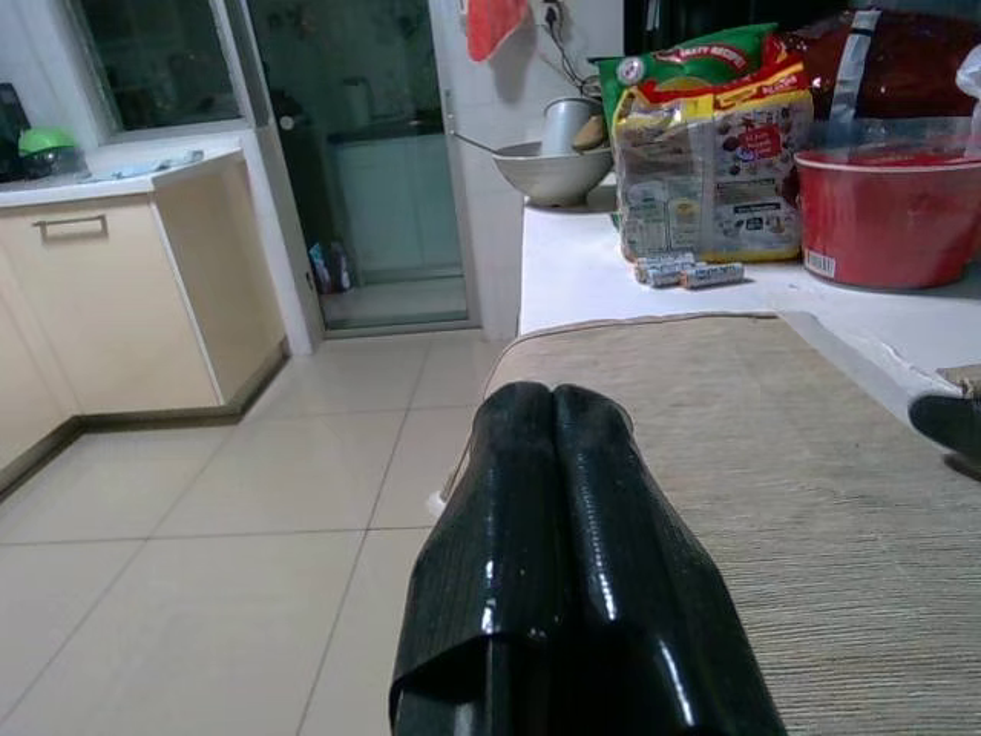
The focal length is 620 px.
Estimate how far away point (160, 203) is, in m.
1.464
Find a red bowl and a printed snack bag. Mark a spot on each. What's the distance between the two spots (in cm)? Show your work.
Red bowl: at (891, 213), depth ≈ 39.9 cm
Printed snack bag: at (707, 175), depth ≈ 48.4 cm
Offset across the image ≈ 10.4 cm
Depth offset = 48.4 − 39.9 = 8.5 cm
Distance = √(offset across the image² + depth offset²) = √(10.4² + 8.5²) = 13.4 cm
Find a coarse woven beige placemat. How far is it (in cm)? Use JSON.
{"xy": [839, 529], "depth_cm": 22.4}
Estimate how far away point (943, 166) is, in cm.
37.6
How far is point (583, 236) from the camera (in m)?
0.629
